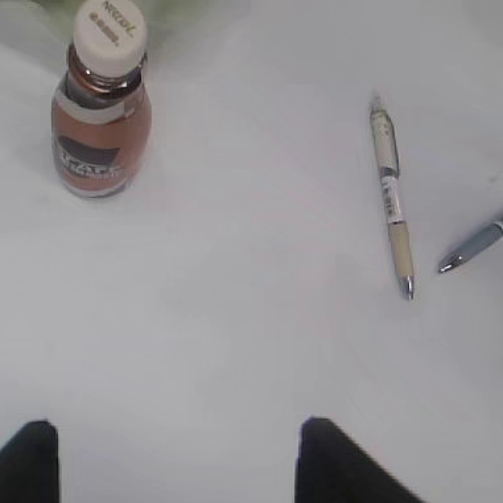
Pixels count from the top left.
1. Report the horizontal and vertical correction that brings the gripper in line with the pen at x=382, y=124. Measure in cm. Digits only. Count right and down as positive.
+15.2, -1.9
2. How far is it, along the gripper's heading, from the fingertips to the pen at x=382, y=124? Measure in cm. Digits only.
38.8
3. Give the straight-line distance between the bottle at x=100, y=104 and the tool tip. Measure in cm. Digits only.
23.8
